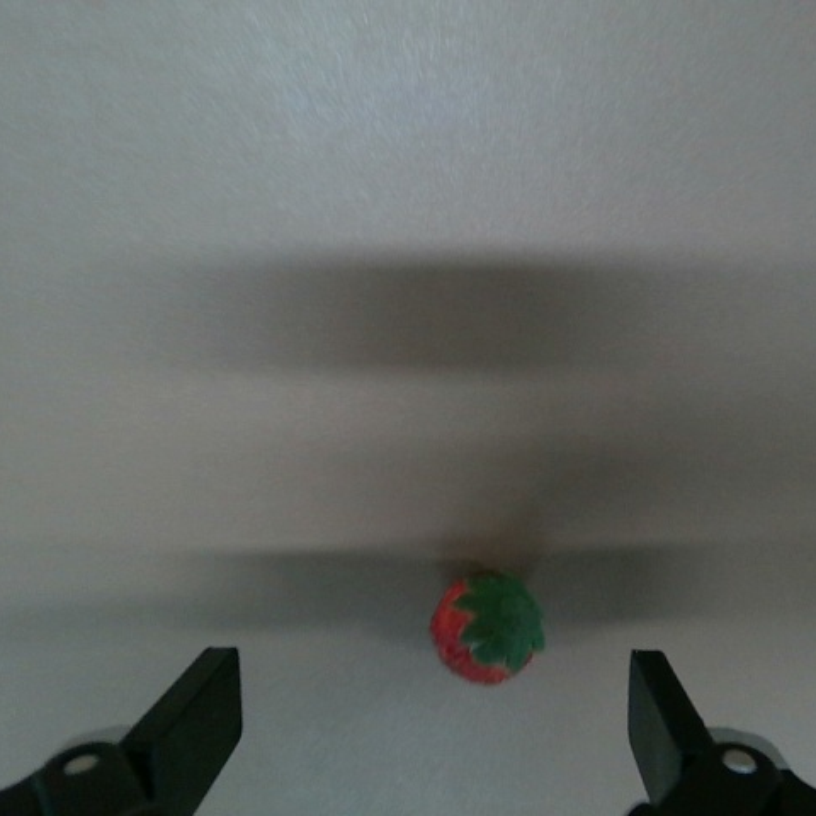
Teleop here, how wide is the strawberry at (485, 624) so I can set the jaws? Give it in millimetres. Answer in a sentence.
I'd put it at 31 mm.
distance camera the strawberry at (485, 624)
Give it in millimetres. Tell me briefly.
Somewhere near 182 mm.
